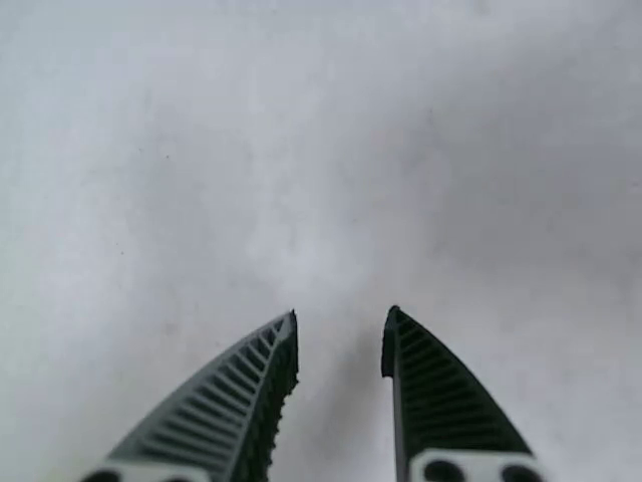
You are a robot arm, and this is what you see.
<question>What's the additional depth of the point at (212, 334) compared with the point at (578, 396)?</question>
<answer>The point at (212, 334) is farther by 32 mm.</answer>
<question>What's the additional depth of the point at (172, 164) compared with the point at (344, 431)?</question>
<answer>The point at (172, 164) is farther by 35 mm.</answer>
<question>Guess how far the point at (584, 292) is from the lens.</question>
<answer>Approximately 126 mm.</answer>
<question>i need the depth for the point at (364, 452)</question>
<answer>Approximately 133 mm.</answer>
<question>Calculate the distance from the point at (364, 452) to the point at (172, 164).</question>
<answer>Best guess: 120 mm.</answer>
